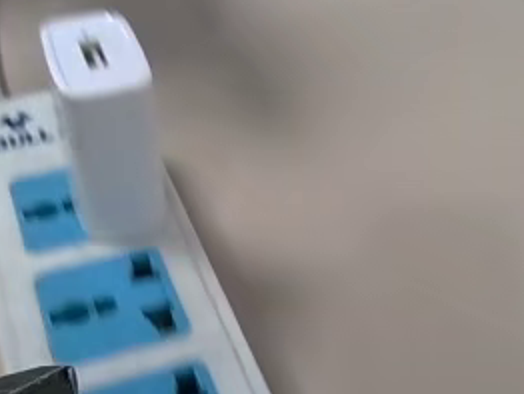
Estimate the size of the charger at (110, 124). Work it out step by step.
Real span ≈ 6.3 cm
Opposite edges: (87, 14), (136, 241)
Span in the image = √((136 − 87)² + (241 − 14)²) = 232 px
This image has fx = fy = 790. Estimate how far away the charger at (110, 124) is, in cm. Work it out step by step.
Depth = focal length × real span ÷ span in the image = 790 × 6.3 ÷ 232 = 21.5 cm
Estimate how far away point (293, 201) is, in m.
0.284
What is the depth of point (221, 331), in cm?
20.7
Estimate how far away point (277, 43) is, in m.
0.358
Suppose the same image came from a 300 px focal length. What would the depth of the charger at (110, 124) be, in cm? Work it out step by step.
Depth = focal length × real span ÷ span in the image = 300 × 6.3 ÷ 232 = 8.1 cm
